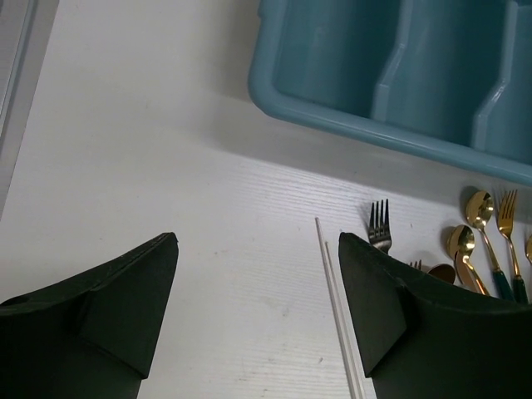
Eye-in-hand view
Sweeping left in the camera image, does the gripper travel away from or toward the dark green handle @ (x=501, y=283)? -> Away from
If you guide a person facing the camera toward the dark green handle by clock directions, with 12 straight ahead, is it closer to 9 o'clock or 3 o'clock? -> 9 o'clock
